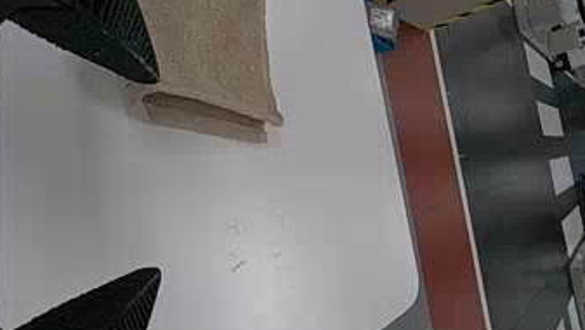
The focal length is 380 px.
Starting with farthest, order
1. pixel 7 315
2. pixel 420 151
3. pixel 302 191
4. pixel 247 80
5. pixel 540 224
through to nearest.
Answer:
1. pixel 540 224
2. pixel 420 151
3. pixel 302 191
4. pixel 247 80
5. pixel 7 315

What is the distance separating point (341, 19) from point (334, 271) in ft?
1.131

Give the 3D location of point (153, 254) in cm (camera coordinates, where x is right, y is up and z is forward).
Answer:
(-10.6, -6.8, 28.9)

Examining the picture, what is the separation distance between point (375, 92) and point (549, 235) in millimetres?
5278

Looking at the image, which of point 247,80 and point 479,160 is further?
point 479,160

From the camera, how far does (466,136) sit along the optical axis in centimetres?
316.7

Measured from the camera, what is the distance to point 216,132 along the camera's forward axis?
13.82 inches

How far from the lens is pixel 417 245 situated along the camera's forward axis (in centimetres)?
226.6

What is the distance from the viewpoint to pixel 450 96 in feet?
10.104

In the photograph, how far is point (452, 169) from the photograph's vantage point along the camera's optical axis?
9.245ft

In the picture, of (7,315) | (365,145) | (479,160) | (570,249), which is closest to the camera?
(7,315)

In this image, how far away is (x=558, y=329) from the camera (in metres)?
4.122

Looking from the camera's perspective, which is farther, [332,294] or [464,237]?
[464,237]

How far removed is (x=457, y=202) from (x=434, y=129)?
579mm

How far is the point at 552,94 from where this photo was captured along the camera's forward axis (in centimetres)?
676.2

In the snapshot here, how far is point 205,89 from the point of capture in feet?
1.098

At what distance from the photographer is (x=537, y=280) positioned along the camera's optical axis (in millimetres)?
3898

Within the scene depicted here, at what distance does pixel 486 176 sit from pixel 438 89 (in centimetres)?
105.3

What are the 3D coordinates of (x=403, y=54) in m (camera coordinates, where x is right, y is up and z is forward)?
(0.765, 0.759, 2.577)

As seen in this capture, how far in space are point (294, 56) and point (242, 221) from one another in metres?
0.210

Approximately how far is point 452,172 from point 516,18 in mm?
4229

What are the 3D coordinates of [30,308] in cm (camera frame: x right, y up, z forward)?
(-15.8, -8.7, 23.0)

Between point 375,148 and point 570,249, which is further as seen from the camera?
point 570,249
